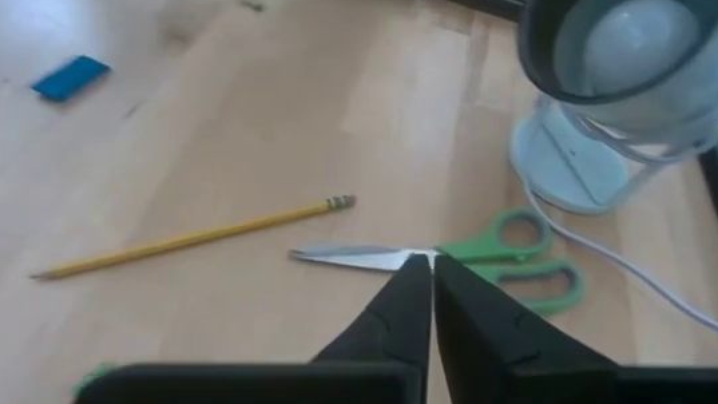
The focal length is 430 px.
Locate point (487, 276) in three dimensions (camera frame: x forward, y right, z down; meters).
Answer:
(0.280, 0.085, 0.049)

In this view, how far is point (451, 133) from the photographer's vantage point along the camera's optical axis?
14.23 inches

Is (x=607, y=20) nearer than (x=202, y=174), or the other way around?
(x=607, y=20)

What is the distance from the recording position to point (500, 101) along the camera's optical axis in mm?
398

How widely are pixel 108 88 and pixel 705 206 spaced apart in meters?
0.496

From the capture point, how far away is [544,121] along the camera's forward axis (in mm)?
364

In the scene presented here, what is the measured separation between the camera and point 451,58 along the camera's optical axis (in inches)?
16.67

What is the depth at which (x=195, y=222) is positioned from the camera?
10.86 inches

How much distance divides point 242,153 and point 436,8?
0.951 feet

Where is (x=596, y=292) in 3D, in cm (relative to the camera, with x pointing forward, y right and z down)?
(29.3, 16.7, 6.3)

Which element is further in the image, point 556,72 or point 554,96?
point 556,72

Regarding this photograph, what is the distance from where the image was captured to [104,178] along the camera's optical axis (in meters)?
0.284

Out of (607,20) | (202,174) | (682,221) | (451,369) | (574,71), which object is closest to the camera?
(451,369)

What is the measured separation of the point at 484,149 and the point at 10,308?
0.327 metres

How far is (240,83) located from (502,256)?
24.2cm

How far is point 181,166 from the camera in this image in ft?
0.978

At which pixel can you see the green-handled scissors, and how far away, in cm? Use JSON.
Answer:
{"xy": [488, 258], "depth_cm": 28.9}

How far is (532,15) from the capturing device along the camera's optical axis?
267 millimetres
